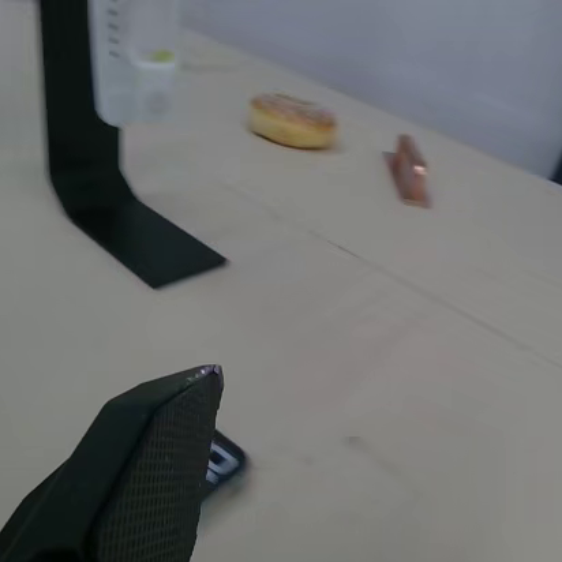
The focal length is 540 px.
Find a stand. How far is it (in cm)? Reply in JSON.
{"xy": [96, 197], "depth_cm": 35.0}
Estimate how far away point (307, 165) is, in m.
0.51
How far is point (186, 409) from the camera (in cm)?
8.4
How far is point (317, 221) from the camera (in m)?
0.42
